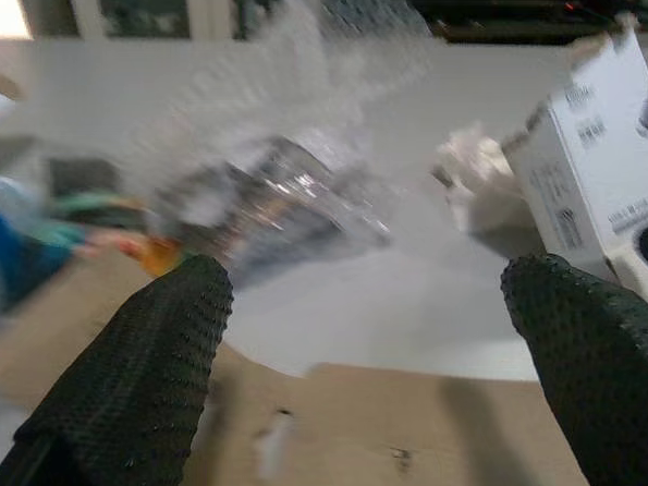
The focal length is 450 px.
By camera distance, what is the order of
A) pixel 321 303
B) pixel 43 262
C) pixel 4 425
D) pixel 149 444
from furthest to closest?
1. pixel 321 303
2. pixel 43 262
3. pixel 4 425
4. pixel 149 444

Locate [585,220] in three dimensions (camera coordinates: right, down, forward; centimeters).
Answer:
(10.6, -0.9, 17.7)

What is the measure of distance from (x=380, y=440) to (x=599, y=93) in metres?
0.16

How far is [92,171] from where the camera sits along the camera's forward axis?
20.2 centimetres

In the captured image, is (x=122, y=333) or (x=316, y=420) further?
(x=316, y=420)

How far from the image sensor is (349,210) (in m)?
0.20

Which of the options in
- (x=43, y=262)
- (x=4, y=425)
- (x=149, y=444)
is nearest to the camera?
(x=149, y=444)

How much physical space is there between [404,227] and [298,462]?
0.450 ft

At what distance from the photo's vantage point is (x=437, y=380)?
0.15 meters

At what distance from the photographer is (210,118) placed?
7.78 inches

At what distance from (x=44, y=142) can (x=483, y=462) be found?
309 millimetres

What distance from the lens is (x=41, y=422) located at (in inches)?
2.17

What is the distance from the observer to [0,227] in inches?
5.44

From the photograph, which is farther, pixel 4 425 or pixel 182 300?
pixel 4 425

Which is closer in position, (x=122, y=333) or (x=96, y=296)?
(x=122, y=333)

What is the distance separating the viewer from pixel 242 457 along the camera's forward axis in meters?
0.12

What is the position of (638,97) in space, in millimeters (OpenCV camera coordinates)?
(135, -62, 187)

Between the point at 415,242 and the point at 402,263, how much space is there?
0.064 feet

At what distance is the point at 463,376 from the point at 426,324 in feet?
0.09

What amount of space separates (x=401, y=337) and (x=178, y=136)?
12.2cm

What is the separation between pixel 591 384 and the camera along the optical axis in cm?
6.9

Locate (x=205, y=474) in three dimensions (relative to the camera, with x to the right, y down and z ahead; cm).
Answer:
(-3.1, 6.1, 11.7)

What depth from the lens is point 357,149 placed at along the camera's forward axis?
22.5 cm
